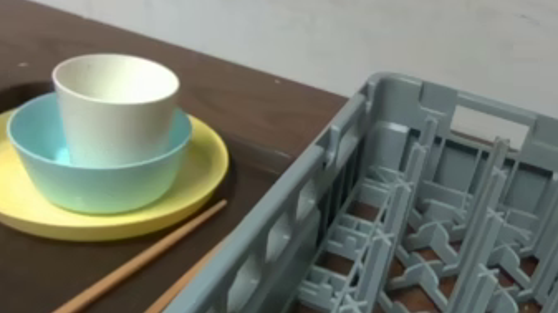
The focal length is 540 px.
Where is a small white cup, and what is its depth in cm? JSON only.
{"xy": [116, 88], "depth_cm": 36.9}
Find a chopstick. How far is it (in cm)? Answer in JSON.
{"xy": [65, 312], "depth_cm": 29.0}
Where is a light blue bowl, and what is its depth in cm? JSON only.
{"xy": [110, 191], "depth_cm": 34.8}
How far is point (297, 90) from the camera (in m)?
0.628
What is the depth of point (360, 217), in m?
0.429
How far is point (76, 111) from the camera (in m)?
0.329
